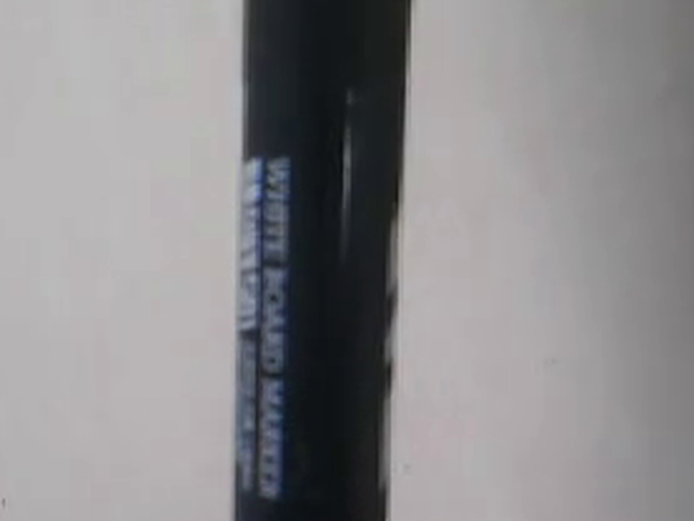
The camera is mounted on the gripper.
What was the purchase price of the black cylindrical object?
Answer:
The photo does not show its price.
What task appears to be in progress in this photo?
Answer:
The camera appears to be viewing a dark cylindrical object up close, possibly to inspect it or pick it up.
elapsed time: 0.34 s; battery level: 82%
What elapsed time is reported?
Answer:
0.34 s
I'd like to know which is nearer the camera: the surface at (407,412) or the marker at pixel (324,256). Answer in a sentence.
Answer:
The marker at pixel (324,256) is closest.
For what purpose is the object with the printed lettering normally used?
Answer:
Writing on whiteboards.
dist the marker at pixel (324,256) to the surface at (407,412)? Tell me briefly.
Answer:
0.073 meters
